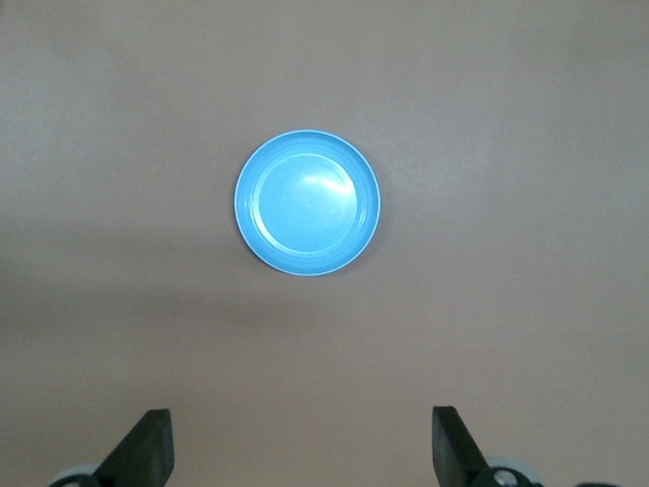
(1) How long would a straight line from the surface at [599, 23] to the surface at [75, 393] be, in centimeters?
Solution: 91.5 centimeters
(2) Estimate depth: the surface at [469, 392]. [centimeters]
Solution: 65.8 centimeters
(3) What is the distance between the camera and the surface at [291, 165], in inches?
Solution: 24.0 inches
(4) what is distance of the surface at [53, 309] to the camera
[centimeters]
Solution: 63.6 centimeters
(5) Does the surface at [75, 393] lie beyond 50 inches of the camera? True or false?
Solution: false
